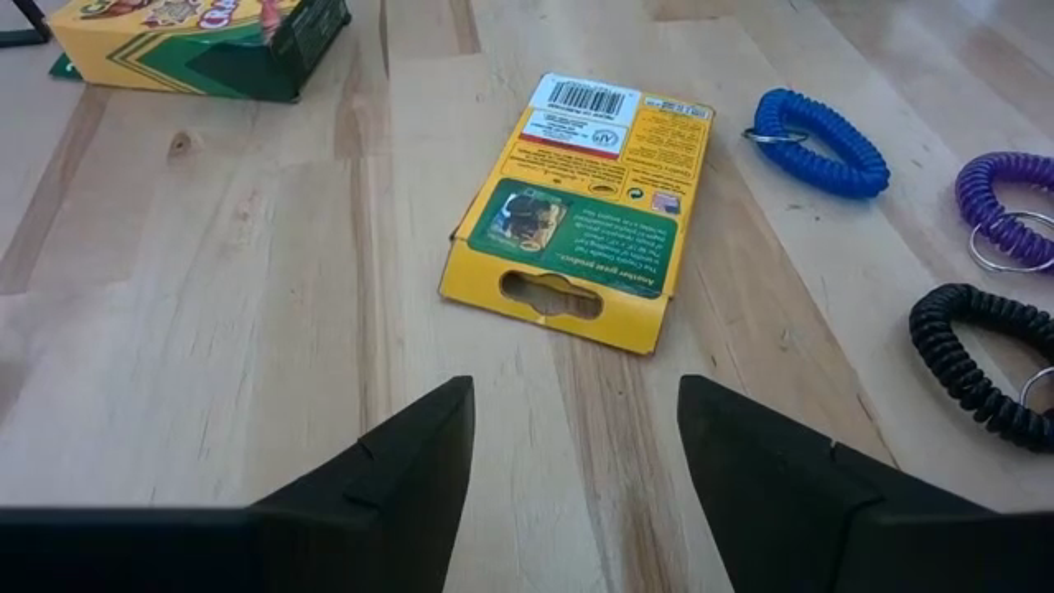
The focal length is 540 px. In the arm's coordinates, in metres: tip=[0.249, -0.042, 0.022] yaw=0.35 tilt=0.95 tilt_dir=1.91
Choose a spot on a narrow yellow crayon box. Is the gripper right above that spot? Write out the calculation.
Narrow yellow crayon box: pixel (572, 228)
Going straight down, the gripper lands at: (569, 453)
Error right in the picture ≈ 0.003 m
Error up in the picture ≈ 0.070 m
Picture right, in the arm's axes = (cos(yaw), sin(yaw)) = (cos(0.35), sin(0.35)) = (0.939, 0.343)
Picture up, in the arm's axes = (-sin(yaw), cos(yaw)) = (-0.343, 0.939)
Move = error right * picture right + error up * picture up = 0.003 * (0.939, 0.343) + 0.070 * (-0.343, 0.939) = (-0.021, 0.067) m
Goal = tip + move = (0.249, -0.042) + (-0.021, 0.067) = (0.228, 0.025) m
Length of the move = sqrt((-0.021)^2 + 0.067^2) = 0.070 m
Lined up (within 0.02 m)? 0.070 >= 0.02, so no
